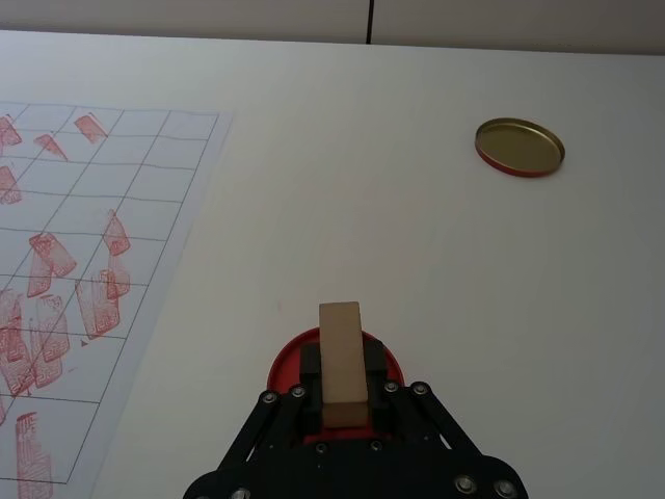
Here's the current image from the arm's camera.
### What distance is the stamp at (x=340, y=327) from the camera at in mm? Answer in JSON.
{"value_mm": 168}

### At which pixel can you see the tabletop, and how far away, in mm? Answer in JSON.
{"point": [416, 239], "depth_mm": 256}

### Does this frame include the gold lid? Answer in JSON.
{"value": true}

### what is distance of the spot at (x=483, y=466) to the camera
Answer in mm. Answer in JSON.
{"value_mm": 106}

### camera to the red dish at (x=283, y=360) distance pls
Answer in mm. Answer in JSON.
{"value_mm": 196}

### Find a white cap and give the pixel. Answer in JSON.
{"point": null}

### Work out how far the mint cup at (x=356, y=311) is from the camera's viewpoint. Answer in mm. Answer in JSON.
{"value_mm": null}

